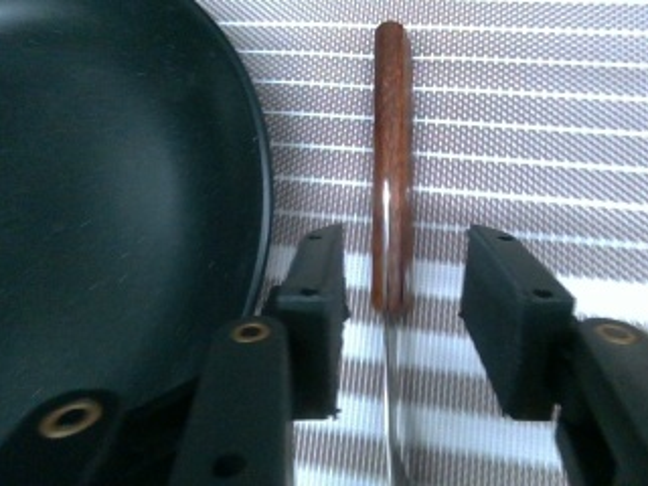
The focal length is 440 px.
From the lens, the mat at column 559, row 130 is about 5.6 in away.
The segment joining the mat at column 559, row 130 and the wooden-handled utensil at column 391, row 173 has a length of 2.6 in.
Looking through the camera, the wooden-handled utensil at column 391, row 173 is about 4.9 in away.
Relative to the camera, pixel column 568, row 426 sits at a depth of 2.7 in.
The segment joining pixel column 209, row 175 and pixel column 35, row 33 has a length of 3.8 in.
